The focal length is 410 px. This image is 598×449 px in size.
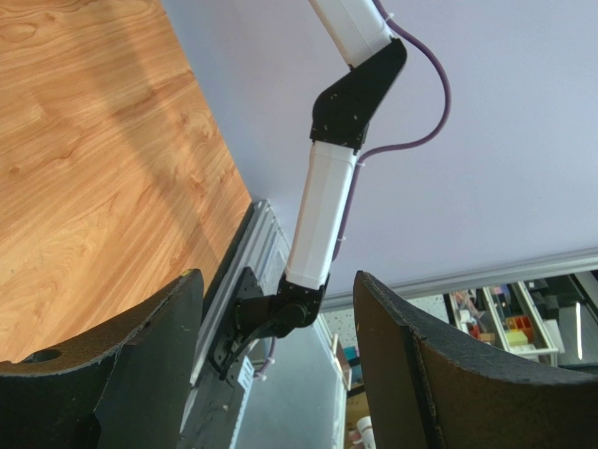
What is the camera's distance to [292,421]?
73.0cm

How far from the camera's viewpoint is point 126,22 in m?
0.525

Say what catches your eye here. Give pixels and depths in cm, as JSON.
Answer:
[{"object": "table", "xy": [16, 141], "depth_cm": 33.3}]

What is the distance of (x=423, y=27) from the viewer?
635 mm

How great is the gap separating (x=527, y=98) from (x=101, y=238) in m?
0.674

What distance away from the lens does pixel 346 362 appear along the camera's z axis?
114.9 cm

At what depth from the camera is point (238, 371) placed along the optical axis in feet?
1.895

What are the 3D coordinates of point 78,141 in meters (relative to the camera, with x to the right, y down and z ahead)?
(-0.225, -0.084, 0.400)

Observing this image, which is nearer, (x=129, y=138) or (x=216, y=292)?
(x=129, y=138)

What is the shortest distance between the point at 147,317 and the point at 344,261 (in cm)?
85.2

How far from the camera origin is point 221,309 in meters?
0.578

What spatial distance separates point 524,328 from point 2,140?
190.49 inches

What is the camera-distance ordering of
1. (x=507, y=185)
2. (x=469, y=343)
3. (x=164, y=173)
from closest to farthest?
(x=469, y=343), (x=164, y=173), (x=507, y=185)

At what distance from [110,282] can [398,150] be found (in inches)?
21.84

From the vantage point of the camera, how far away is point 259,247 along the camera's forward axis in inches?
30.22

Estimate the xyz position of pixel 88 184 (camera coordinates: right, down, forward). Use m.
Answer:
(-0.214, -0.041, 0.399)

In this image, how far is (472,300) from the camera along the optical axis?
4.366 metres

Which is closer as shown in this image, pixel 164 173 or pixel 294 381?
pixel 164 173
